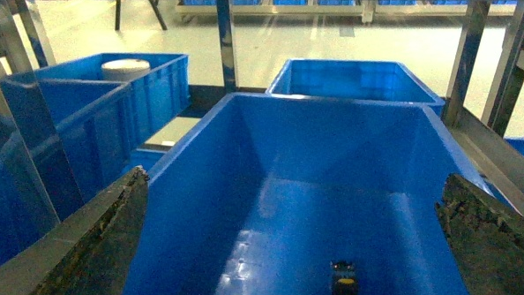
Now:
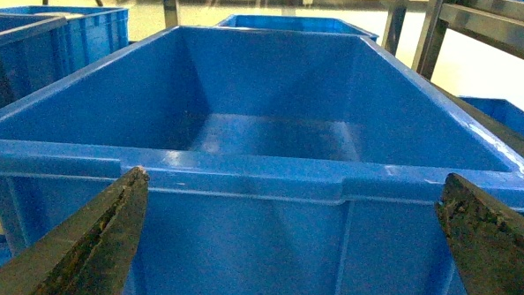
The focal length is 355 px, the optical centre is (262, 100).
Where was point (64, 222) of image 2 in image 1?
on the gripper
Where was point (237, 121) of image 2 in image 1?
[291, 188]
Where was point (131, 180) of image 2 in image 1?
on the gripper
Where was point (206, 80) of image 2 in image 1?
[261, 146]
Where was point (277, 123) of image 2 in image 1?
[332, 192]
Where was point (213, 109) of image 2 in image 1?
[267, 173]
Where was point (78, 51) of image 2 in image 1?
[142, 106]
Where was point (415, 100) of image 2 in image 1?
hidden
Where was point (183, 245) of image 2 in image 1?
out of view
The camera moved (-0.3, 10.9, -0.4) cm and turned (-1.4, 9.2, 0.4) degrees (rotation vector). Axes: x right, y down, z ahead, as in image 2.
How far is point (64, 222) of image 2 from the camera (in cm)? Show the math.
Match in image 1: it moves with the camera, so can't triangulate
Depth: about 7.7 cm
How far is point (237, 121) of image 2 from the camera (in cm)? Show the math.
Match in image 1: (291, 188)
Lens distortion: small
Corrected for the turn = (291, 188) rotated by (1.4, -9.2, -0.4) degrees = (234, 179)
Shift in y = 179 - 121 = 58 px
Pixels from centre = 179 - 100 = 79 px
Depth = (focal length * move down - pixels from centre * move ahead) / shift = (355 * 10.9 - 79 * (-0.4)) / 58 = (3869.5 - (-31.6)) / 58 = 3901.1 / 58 = 67.3 cm
